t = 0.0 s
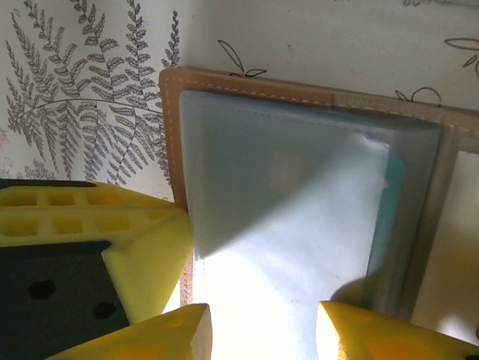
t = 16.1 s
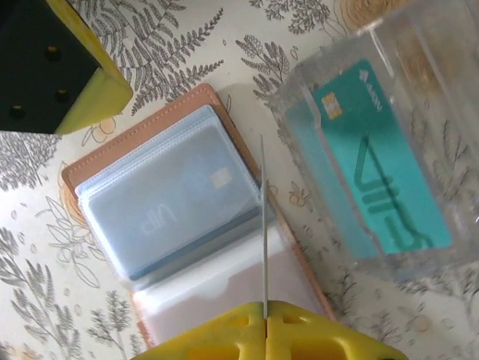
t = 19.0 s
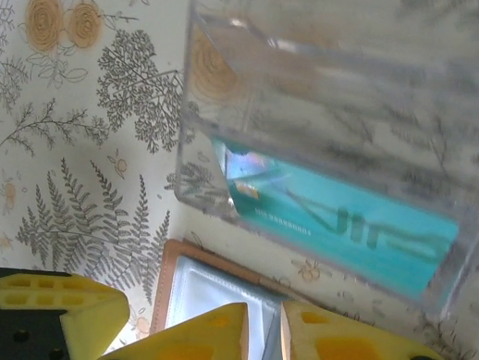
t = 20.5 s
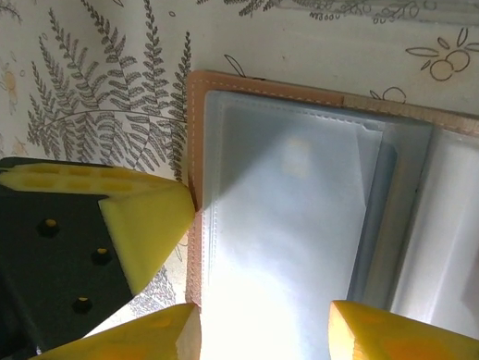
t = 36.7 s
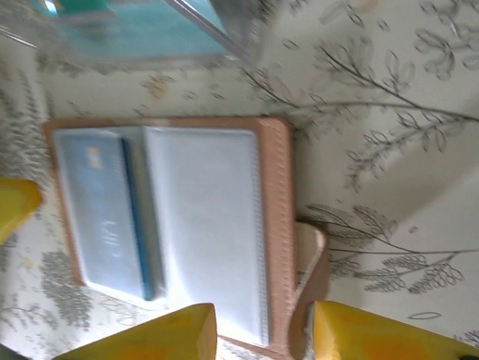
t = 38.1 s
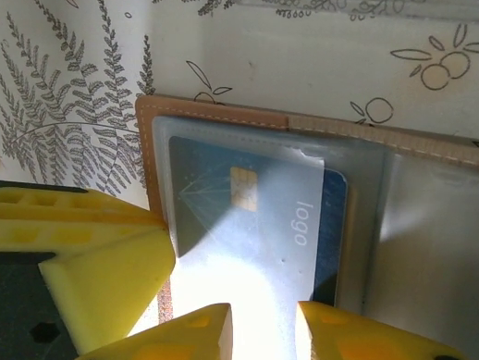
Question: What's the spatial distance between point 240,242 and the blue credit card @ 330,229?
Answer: 2.9 cm

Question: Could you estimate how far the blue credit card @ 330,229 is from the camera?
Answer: 8.2 cm

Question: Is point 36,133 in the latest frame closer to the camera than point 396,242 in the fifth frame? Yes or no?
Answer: no

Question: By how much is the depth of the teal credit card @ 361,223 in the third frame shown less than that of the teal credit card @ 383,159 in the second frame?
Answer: 3.5 cm

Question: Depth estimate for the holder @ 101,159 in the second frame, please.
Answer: 21.3 cm

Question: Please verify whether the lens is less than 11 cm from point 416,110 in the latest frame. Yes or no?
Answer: yes

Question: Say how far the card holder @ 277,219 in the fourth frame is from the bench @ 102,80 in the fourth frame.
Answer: 11.3 cm

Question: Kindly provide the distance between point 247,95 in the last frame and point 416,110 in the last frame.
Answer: 4.4 cm

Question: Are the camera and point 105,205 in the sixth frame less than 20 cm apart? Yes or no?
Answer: yes

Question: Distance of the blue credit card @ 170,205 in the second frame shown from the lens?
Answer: 19.9 cm

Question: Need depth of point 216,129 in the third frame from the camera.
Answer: 18.6 cm

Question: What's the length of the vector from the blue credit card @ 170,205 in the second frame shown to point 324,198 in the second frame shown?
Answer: 8.4 cm

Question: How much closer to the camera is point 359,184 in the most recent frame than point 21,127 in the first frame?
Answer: 13.2 cm

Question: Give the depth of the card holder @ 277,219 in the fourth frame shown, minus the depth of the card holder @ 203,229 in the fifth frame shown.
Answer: -4.4 cm

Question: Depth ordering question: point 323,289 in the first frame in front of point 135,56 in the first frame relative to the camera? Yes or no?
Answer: yes

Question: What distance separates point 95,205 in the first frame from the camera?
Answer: 12.0 cm

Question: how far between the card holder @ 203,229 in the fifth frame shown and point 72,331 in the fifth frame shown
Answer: 18.8 cm

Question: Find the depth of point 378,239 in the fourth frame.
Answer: 9.2 cm

